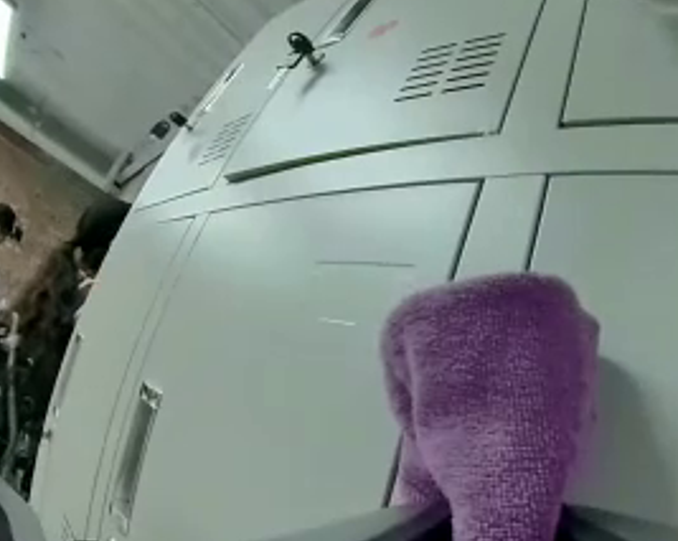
When the point at <582, 194> and the point at <638, 412> are compared by camera distance, the farther is the point at <582, 194>.
The point at <191, 509> appears at a camera distance of 0.208 m.
Seen from the camera, the point at <506, 527> lies at a depth of 0.069 m.
In camera coordinates, the point at <267, 331> has a depth of 0.224 m.
